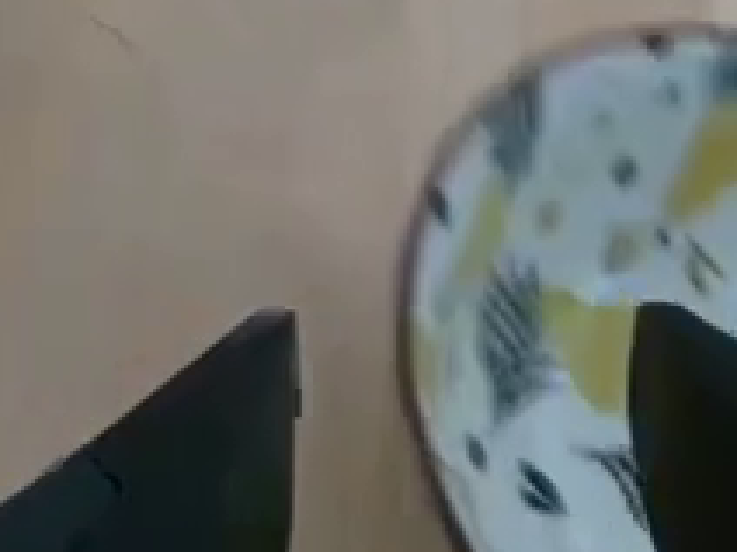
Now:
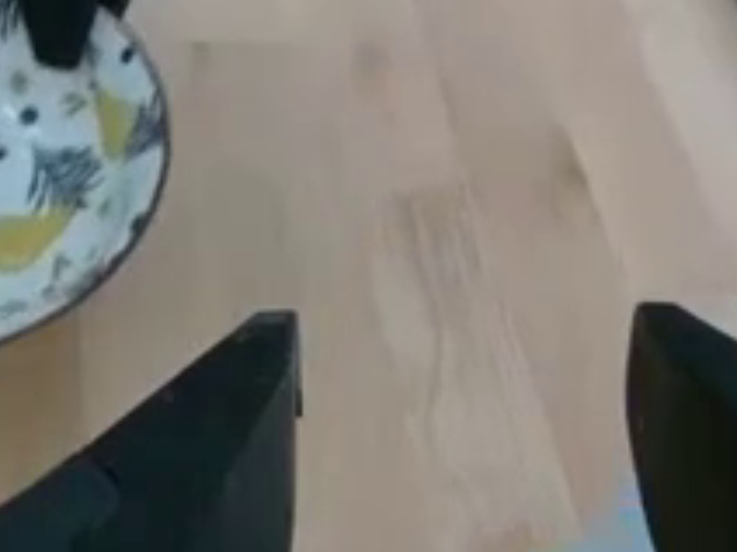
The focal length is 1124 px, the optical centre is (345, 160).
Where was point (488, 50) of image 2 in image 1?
out of view
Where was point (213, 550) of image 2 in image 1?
on the gripper
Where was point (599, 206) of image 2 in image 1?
out of view
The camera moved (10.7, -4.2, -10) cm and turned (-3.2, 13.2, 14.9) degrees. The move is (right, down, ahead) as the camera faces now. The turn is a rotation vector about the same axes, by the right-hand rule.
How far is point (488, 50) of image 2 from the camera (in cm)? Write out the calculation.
Match in image 1: out of view, so can't triangulate
Estimated depth ≈ 44.0 cm
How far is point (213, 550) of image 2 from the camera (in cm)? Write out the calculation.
Match in image 1: it moves with the camera, so can't triangulate
Estimated depth ≈ 6.7 cm
